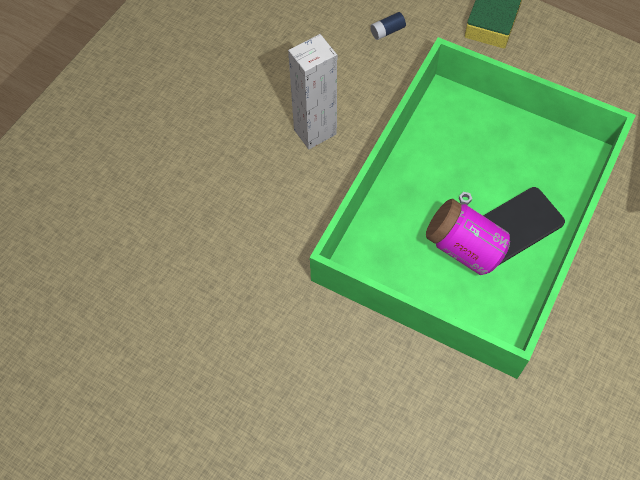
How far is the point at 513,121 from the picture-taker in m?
1.271

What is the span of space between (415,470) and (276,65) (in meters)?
0.645

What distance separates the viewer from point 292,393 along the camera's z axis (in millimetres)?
1096

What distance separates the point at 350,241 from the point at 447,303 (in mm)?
158

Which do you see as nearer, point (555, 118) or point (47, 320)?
point (47, 320)

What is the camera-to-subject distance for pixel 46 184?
1238 mm

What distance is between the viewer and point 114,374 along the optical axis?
1.110 meters

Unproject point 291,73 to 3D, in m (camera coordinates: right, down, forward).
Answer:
(-0.038, -0.222, 1.143)

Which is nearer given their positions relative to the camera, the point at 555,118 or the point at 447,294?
the point at 447,294

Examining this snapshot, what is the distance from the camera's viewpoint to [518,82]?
1235 millimetres

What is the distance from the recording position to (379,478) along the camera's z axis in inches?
41.24

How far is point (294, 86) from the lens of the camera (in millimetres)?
1161

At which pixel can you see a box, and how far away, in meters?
(314,90), 1.138 meters

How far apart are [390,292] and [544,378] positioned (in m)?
0.231

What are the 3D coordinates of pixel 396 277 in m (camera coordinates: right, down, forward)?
(0.104, 0.051, 1.162)

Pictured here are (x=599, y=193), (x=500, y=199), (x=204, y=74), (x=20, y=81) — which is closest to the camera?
(x=599, y=193)

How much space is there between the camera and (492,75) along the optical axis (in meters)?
1.250

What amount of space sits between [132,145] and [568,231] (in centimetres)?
64.0
